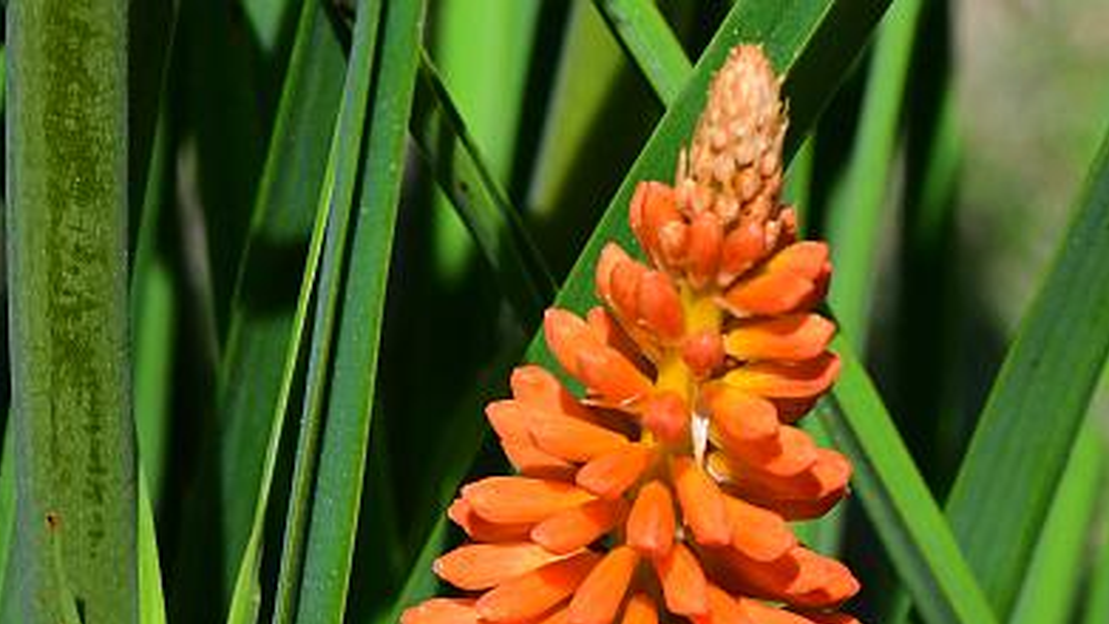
Q1. I want to know how far the yellow flower tip at <736, 146> is from the camera. Roughly is fine.
A1. 401 mm

Q2. I want to know how far the spot at pixel <1028, 395> is from the camera. Roughly is fine.
A2. 499 mm

Q3. I want to know how far the spot at pixel <1053, 390> is from the camera. Roughly is fine.
A3. 499 mm

